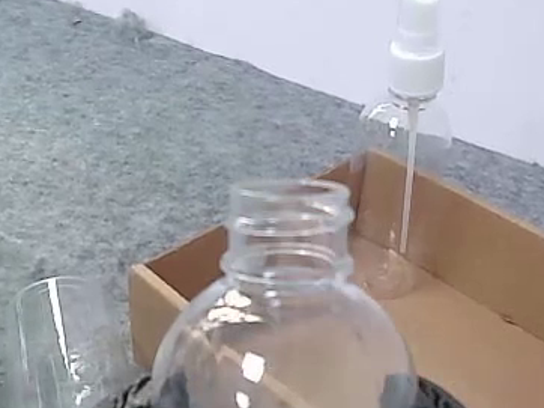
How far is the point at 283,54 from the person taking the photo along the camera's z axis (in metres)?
0.62

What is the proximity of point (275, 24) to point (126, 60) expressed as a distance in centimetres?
13.3

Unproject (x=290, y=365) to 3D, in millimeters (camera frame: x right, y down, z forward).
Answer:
(3, 26, 108)

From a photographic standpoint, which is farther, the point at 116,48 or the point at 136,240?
the point at 116,48

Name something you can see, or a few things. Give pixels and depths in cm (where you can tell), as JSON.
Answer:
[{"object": "box", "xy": [495, 339], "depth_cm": 36.3}, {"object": "bottle", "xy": [284, 294]}]

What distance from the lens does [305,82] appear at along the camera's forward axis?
0.62 metres

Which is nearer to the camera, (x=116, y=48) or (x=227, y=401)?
(x=227, y=401)

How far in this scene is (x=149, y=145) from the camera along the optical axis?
50.1 cm

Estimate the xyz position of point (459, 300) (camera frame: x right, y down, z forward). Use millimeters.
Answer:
(108, 55, 382)

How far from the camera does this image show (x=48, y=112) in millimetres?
525

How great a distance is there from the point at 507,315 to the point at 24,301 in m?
0.26

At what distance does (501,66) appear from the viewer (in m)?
0.51

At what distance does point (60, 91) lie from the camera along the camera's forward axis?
55.4cm

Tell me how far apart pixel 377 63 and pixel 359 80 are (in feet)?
0.08

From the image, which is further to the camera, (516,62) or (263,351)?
(516,62)

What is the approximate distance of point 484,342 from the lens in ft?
1.18

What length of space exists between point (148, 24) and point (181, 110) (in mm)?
180

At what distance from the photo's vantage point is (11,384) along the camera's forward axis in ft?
1.01
